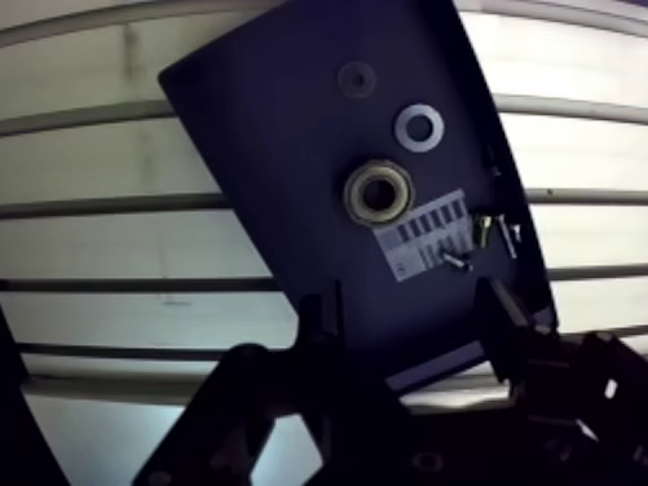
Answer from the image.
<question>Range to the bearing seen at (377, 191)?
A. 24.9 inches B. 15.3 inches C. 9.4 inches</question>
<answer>C. 9.4 inches</answer>
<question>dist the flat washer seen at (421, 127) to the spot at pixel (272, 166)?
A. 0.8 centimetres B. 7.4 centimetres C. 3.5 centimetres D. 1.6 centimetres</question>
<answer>B. 7.4 centimetres</answer>
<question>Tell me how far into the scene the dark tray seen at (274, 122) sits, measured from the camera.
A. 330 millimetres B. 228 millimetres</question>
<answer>B. 228 millimetres</answer>
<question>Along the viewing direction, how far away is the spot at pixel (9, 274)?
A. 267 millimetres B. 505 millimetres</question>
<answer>A. 267 millimetres</answer>
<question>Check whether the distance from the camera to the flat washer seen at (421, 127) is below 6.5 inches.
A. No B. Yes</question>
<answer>A. No</answer>
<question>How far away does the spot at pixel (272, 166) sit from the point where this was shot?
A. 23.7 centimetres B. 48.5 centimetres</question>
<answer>A. 23.7 centimetres</answer>
